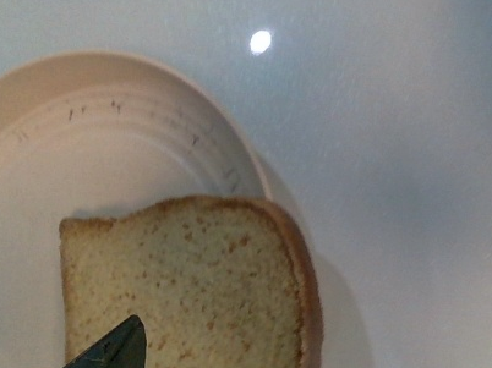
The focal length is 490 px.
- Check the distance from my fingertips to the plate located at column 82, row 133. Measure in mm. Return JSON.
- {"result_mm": 237}
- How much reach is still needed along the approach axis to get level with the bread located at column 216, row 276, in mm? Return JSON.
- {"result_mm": 95}
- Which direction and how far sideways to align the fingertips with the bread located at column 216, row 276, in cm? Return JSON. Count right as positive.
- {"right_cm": -4.6}
